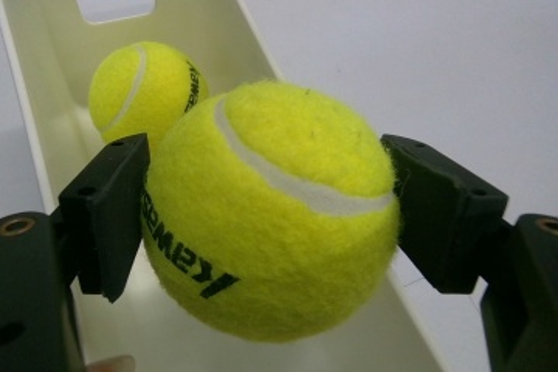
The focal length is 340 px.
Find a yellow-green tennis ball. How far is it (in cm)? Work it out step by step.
Location: (149, 84)
Edge pixels: (101, 133), (179, 53)
Size in the image = sqrt((179 - 101)**2 + (133 - 53)**2) = 112 px
Physical size ~ 5.7 cm
Distance from the camera = focal length * physical size / size in the image = 340 * 5.7 / 112 = 17.3 cm
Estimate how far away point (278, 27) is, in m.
0.278
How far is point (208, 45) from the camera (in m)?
0.198
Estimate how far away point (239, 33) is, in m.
0.155
